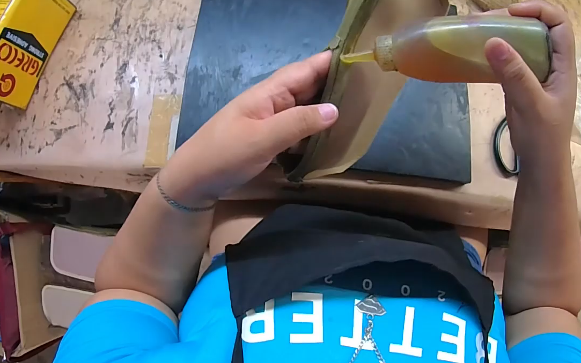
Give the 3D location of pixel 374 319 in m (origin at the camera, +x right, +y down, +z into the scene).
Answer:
(0.064, 0.103, 0.227)

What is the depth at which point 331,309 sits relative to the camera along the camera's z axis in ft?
0.754

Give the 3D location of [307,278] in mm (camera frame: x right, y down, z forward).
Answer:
(12, 69, 228)

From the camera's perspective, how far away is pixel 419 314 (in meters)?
0.228

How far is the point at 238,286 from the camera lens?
246mm

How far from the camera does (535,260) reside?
245 millimetres

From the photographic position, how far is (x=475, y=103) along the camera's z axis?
43.9cm

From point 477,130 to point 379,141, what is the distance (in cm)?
16.5

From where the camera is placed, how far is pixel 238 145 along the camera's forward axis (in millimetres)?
214

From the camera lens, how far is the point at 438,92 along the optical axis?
16.60 inches

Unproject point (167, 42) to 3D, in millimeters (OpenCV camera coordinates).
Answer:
(-196, -229, 475)

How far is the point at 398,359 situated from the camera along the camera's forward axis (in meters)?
0.201

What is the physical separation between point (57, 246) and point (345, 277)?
703mm

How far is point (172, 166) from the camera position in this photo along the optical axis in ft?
0.777
